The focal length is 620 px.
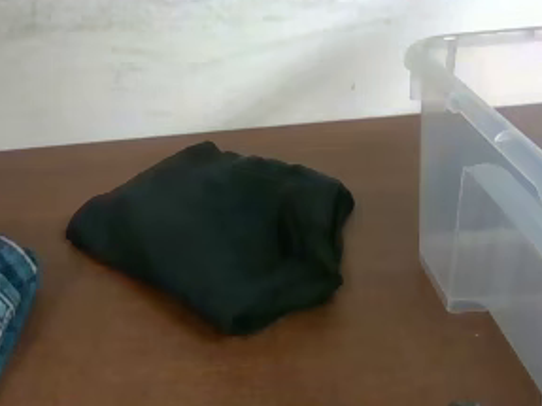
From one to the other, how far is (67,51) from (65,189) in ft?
0.47

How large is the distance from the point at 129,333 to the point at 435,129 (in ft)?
0.69

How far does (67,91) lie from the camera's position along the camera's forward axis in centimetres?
58.9

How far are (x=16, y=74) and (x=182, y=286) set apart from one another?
33.8 cm

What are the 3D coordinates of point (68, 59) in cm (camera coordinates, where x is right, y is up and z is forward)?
(-19.5, 14.0, 57.4)

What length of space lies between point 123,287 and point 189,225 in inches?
2.43

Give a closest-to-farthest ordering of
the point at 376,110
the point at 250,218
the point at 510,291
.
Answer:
the point at 510,291
the point at 250,218
the point at 376,110

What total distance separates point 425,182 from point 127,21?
0.33m

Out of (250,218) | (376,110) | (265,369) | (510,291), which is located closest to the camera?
(265,369)

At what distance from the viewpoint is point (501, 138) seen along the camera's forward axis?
0.29 metres

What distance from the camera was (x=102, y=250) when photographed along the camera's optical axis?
0.42 metres

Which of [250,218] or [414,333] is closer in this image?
[414,333]

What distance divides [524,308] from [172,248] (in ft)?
0.65

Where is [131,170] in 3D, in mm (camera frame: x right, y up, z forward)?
(-129, 30, 556)

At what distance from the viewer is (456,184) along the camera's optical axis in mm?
370

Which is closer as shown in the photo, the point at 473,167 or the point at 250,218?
the point at 473,167

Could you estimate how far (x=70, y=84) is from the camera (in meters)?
0.59

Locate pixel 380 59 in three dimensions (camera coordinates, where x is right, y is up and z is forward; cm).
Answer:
(9.9, 13.5, 61.5)

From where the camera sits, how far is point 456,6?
600 mm

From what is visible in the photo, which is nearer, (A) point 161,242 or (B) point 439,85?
(B) point 439,85

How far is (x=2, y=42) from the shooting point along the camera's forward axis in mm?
557

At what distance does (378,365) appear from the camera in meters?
0.34

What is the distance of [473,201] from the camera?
0.36 m
